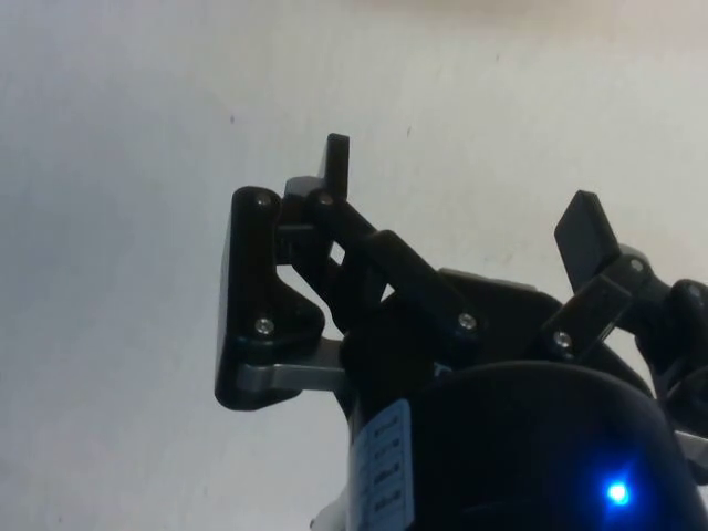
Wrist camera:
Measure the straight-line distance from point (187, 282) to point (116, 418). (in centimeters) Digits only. 14.4
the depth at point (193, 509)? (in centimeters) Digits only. 61.5
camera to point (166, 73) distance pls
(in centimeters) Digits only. 41.8
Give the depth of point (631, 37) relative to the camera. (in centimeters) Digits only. 43.7
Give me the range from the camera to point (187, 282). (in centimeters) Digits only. 49.5
